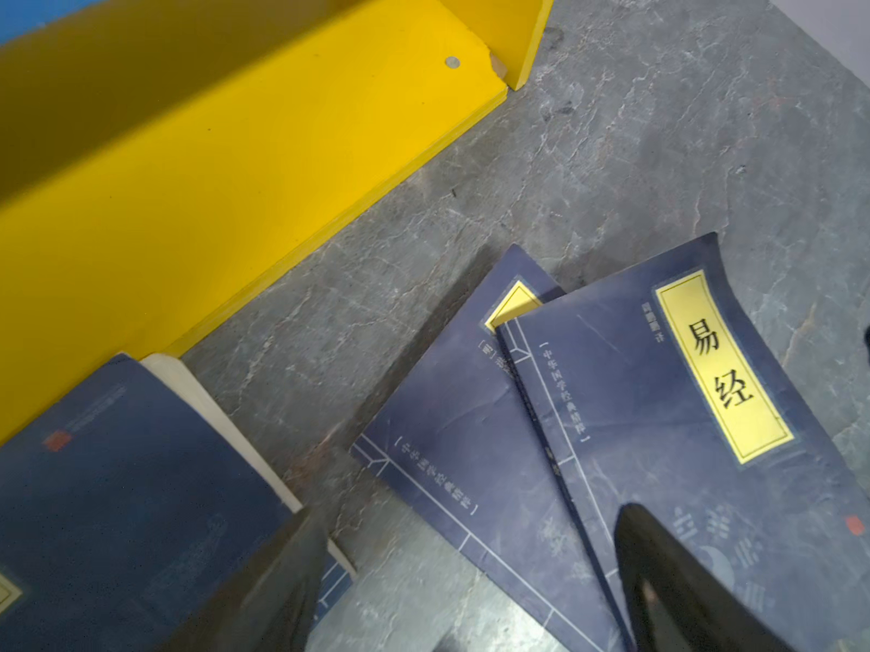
How far must I translate sideways so my jaws align with the cover @ (677,424)? Answer: 4.1 inches right
fingertips to the pale-yellow label @ (749,419) under 3 inches? (yes/no) Answer: No
how far ahead of the gripper tips is the cover @ (677,424) along its axis Answer: 3.0 inches
